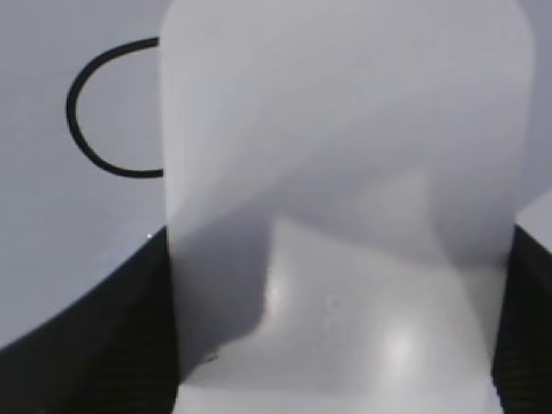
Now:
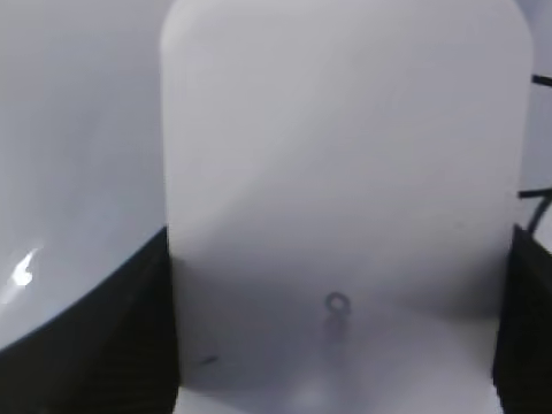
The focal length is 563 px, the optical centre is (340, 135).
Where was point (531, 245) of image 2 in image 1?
on the gripper
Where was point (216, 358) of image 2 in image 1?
moved
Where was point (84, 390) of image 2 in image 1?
on the gripper
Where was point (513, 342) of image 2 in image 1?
on the gripper
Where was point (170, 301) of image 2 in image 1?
on the gripper
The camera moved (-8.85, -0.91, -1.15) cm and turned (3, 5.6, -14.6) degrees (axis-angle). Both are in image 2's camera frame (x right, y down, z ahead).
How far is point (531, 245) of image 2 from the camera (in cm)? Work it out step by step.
Match in image 1: it moves with the camera, so can't triangulate
Estimated depth ≈ 10.3 cm
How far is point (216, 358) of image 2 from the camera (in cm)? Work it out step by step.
Match in image 1: it moved, so can't triangulate
Estimated depth ≈ 10.6 cm
